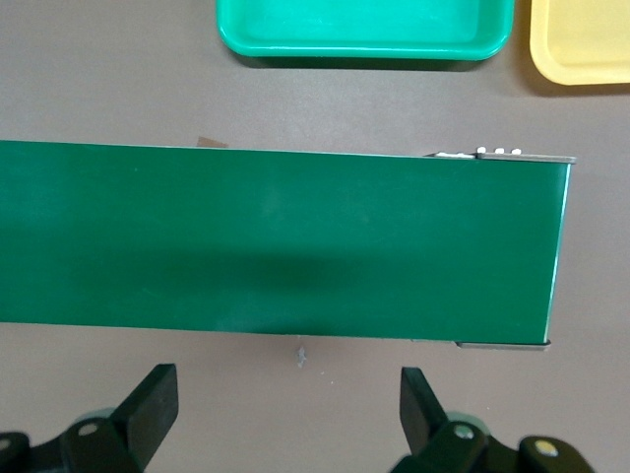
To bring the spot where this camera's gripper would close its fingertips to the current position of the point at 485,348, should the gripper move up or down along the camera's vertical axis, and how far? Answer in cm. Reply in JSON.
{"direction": "down", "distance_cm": 3.2}

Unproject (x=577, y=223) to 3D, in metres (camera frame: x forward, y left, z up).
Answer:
(0.371, -0.255, 0.015)

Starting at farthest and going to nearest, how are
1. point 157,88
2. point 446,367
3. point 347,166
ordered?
1. point 446,367
2. point 157,88
3. point 347,166

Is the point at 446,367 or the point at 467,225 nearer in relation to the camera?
the point at 467,225

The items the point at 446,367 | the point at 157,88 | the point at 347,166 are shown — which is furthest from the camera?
the point at 446,367

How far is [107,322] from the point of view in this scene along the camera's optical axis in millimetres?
314

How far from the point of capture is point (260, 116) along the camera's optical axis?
0.359 metres

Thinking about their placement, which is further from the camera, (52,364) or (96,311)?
(52,364)

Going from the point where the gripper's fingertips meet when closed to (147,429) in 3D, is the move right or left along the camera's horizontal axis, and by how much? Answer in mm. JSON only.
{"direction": "left", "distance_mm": 45}

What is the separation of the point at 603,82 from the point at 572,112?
35mm

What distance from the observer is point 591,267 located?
0.377 metres

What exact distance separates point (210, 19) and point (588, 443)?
578 mm

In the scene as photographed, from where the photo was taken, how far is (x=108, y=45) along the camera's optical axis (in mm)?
352

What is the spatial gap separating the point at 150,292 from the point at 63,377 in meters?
0.190

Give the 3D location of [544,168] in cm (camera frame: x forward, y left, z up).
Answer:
(29.6, -17.8, 5.5)

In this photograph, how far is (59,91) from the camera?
35.8cm

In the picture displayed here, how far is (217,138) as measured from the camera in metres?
0.363

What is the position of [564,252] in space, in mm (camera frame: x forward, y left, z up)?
(375, -245, -15)

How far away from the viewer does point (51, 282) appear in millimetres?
309

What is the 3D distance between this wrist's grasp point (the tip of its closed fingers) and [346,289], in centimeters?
15.1

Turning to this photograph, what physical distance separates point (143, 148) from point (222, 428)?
298 mm

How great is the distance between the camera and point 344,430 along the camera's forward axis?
406 millimetres

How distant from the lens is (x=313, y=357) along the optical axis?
393 millimetres

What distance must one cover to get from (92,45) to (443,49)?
0.320 m

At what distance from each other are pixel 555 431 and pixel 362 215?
13.03 inches

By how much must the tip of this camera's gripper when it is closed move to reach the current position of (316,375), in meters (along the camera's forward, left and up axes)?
(0.232, -0.010, -0.084)

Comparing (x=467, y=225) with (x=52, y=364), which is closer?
(x=467, y=225)
